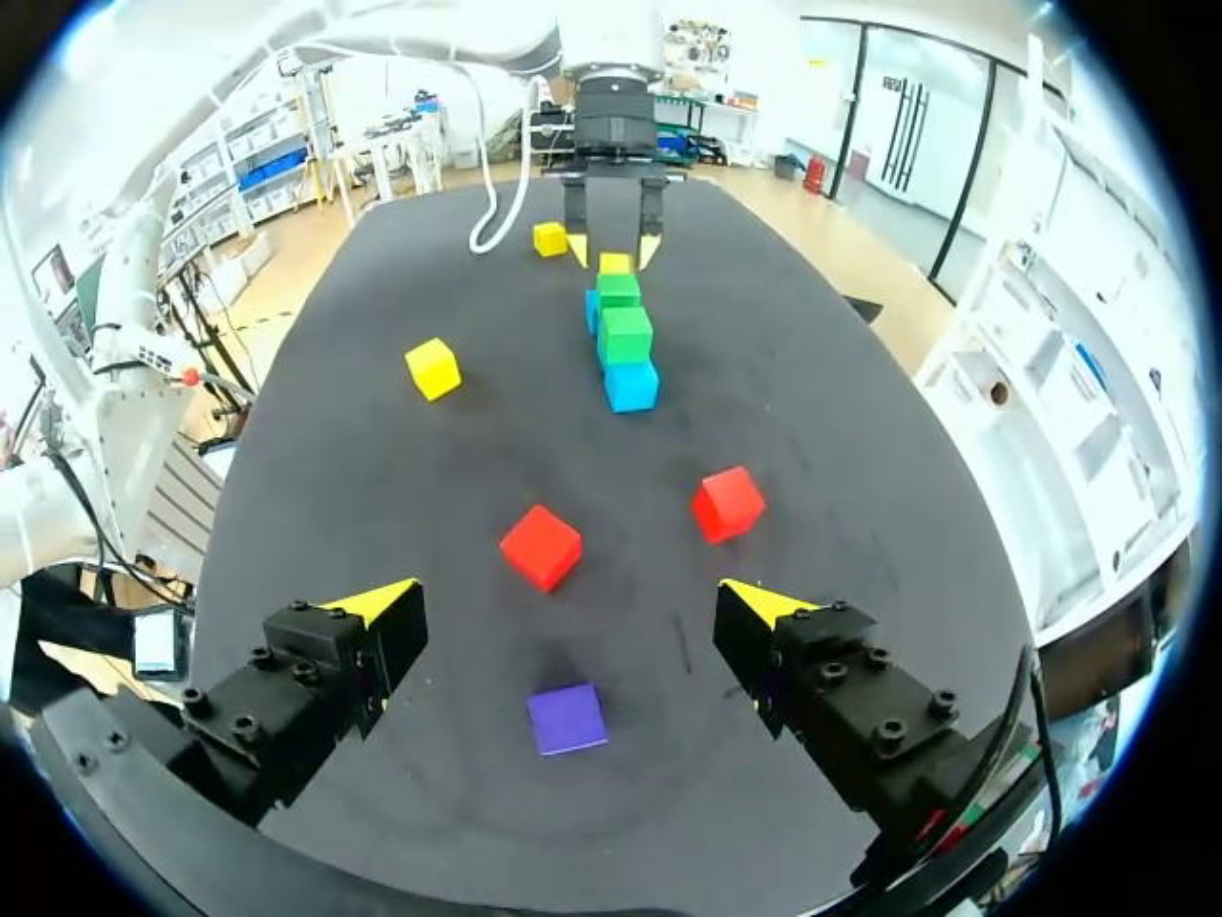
- 2.1 inches of clearance, enough for the red cube at (541, 545)?
- Yes.
- Tell me how wide the green cube at (625, 329) is.
- Approx. 1.3 inches.
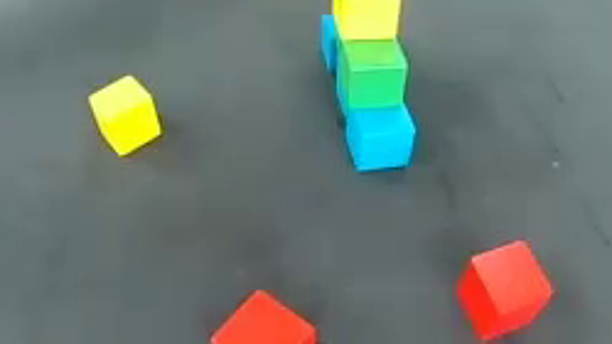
- 1 inch of clearance, enough for the blue cube at (379, 131)?
- No.
